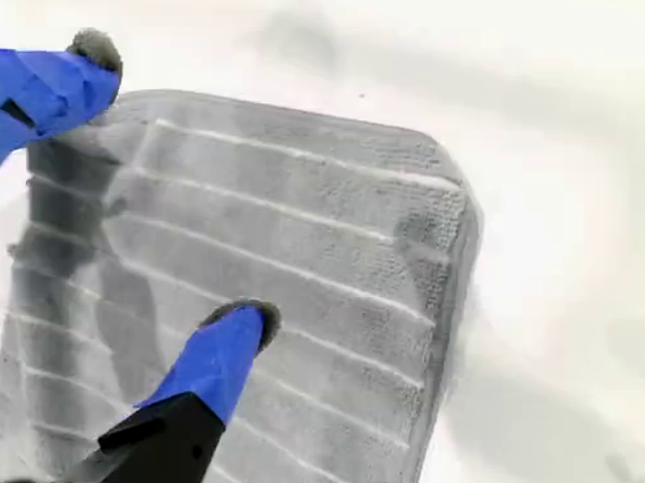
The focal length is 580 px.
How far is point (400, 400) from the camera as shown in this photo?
0.215 metres

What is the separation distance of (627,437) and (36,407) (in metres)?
0.284

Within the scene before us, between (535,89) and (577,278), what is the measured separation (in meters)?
0.062

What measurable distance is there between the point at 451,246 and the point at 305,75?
92mm

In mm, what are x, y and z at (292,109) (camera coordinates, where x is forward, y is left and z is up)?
(241, 12, 54)

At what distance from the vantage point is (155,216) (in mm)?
279

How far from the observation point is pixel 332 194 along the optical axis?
23.0cm

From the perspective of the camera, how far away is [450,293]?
205 millimetres

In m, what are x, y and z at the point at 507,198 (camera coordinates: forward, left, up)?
(0.197, -0.061, 0.014)

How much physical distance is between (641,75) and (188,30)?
19.0cm

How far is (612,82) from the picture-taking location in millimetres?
183

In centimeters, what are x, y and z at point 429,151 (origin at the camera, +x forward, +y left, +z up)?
(21.1, -3.8, 3.2)

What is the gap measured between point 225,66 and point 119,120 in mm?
70

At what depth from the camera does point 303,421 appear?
0.767 ft

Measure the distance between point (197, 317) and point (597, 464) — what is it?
0.166m

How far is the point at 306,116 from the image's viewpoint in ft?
0.777

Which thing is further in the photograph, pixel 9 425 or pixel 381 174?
pixel 9 425

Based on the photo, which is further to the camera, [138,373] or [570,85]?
[138,373]

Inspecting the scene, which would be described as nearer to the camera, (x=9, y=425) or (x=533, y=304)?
(x=533, y=304)

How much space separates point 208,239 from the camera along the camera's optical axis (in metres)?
0.261

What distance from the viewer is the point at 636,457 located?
0.178 m
